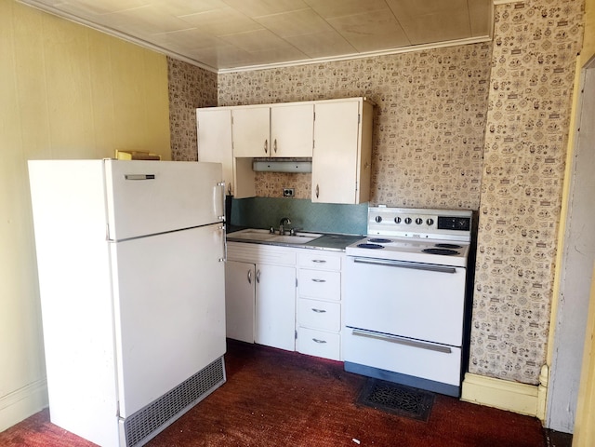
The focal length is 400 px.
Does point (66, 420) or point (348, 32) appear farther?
point (348, 32)

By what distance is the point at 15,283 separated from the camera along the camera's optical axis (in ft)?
7.21

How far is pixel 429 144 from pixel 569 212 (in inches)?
45.8

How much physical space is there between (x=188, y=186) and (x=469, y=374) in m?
2.04

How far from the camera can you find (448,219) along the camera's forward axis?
289 centimetres

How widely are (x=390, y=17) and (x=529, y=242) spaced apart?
4.99 ft

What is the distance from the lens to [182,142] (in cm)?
333

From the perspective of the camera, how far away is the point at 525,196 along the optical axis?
2.21 metres

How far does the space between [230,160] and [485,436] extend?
2.60 m

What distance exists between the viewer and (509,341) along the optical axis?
2348 millimetres

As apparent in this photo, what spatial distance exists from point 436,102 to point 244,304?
211 centimetres

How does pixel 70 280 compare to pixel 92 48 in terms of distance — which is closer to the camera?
pixel 70 280

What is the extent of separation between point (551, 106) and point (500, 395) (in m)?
1.67

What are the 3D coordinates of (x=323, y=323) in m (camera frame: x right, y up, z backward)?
(0.19, -0.73, -2.91)

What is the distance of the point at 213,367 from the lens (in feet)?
8.52

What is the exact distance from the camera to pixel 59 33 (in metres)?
2.31

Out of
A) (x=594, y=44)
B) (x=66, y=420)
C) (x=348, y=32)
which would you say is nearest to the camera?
(x=594, y=44)

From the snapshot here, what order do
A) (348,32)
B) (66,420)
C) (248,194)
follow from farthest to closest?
1. (248,194)
2. (348,32)
3. (66,420)

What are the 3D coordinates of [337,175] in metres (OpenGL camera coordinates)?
(0.30, 0.36, -2.99)

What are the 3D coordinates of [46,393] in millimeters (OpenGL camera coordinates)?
(-1497, -1014, -2385)

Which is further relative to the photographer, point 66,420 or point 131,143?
point 131,143

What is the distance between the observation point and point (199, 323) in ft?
7.93

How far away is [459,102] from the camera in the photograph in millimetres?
2871
